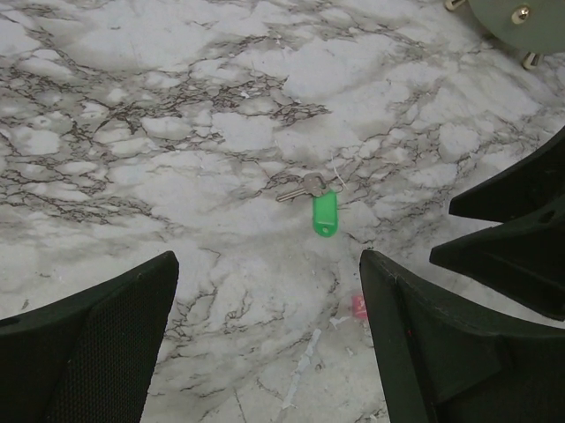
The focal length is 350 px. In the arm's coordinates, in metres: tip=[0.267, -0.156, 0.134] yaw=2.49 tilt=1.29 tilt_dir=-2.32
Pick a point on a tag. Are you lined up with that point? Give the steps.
Tag: pixel (324, 204)
Spot straight below the gripper: (219, 303)
Gap right in the image ≈ 0.086 m
Gap up in the image ≈ 0.091 m
Image right, in the arm's axes = (cos(yaw), sin(yaw)) = (cos(2.49), sin(2.49)) = (-0.795, 0.606)
Image up, in the arm's axes = (-sin(yaw), cos(yaw)) = (-0.606, -0.795)
Move = gap right · image right + gap up · image up = 0.086 · (-0.795, 0.606) + 0.091 · (-0.606, -0.795) = (-0.124, -0.020) m
New position = tip + move = (0.267, -0.156) + (-0.124, -0.020) = (0.143, -0.176) m
Distance to move = √((-0.124)² + (-0.020)²) = 0.126 m
Lined up (within 0.02 m)? 0.126 ≥ 0.02, so no
